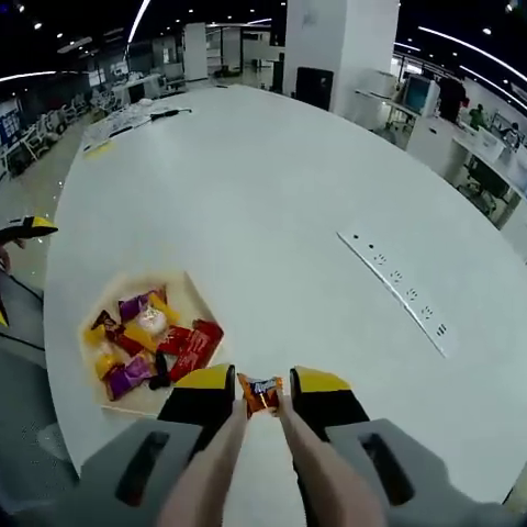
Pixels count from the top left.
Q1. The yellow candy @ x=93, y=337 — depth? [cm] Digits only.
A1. 24.7

